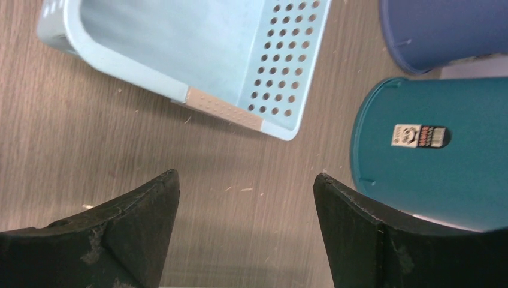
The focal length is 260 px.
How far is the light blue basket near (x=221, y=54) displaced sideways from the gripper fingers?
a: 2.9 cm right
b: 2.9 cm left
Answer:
b
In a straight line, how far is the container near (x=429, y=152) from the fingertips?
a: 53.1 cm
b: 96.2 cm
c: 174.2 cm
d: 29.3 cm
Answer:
d
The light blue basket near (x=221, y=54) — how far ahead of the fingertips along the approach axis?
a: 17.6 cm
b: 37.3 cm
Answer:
a
